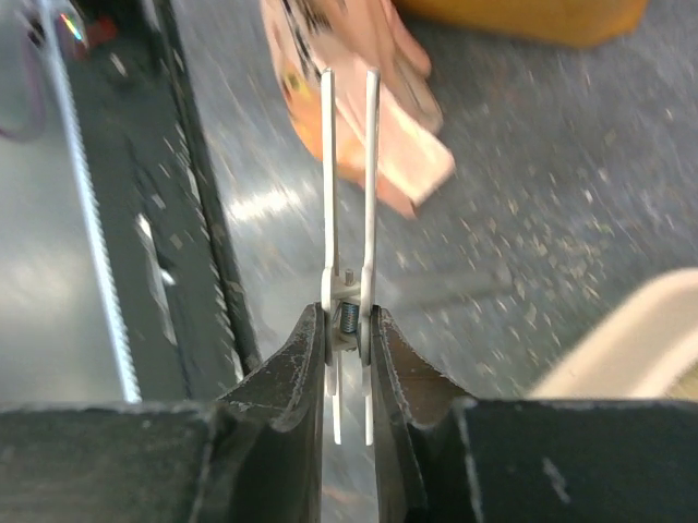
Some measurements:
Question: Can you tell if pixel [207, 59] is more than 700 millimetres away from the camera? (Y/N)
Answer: N

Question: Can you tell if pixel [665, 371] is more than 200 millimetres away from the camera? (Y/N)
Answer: Y

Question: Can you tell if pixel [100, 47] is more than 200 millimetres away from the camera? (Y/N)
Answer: Y

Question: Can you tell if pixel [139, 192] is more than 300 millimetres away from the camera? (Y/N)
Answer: Y

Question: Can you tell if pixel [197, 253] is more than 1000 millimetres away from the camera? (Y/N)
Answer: N

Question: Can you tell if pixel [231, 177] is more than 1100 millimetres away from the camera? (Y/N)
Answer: N

